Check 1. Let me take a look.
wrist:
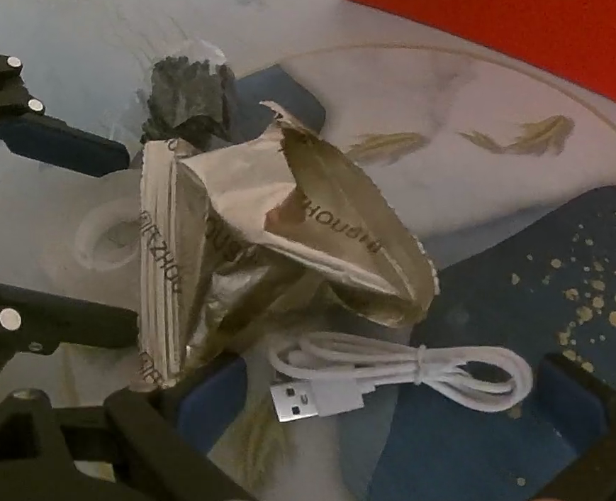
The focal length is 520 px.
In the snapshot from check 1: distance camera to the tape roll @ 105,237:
20.7 cm.
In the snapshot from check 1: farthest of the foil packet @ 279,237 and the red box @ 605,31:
The red box.
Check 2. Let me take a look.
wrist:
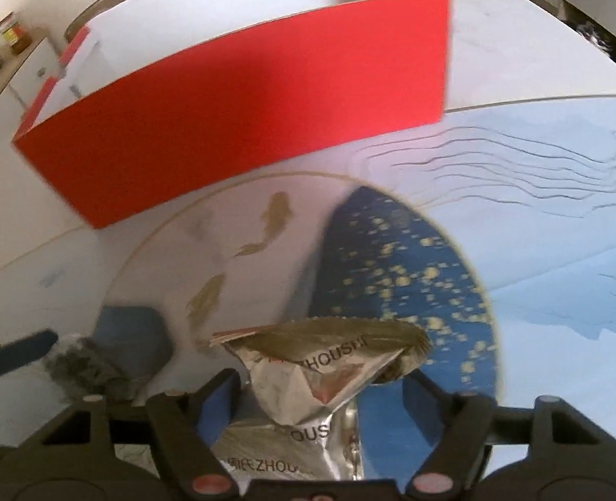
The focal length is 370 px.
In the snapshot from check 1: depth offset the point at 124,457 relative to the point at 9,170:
-15.7 cm.
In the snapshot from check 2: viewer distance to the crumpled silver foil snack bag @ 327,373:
12.0 cm.
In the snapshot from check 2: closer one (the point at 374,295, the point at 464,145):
The point at 374,295.
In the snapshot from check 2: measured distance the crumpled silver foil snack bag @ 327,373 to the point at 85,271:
22.2 cm.
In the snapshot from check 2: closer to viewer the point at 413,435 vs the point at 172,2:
The point at 413,435.
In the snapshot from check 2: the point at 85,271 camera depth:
25.2 cm.
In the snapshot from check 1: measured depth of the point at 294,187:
13.4 cm.
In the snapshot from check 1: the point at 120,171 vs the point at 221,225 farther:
The point at 120,171.
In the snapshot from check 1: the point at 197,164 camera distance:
13.8 cm.
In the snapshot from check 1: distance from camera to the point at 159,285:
15.8 cm.
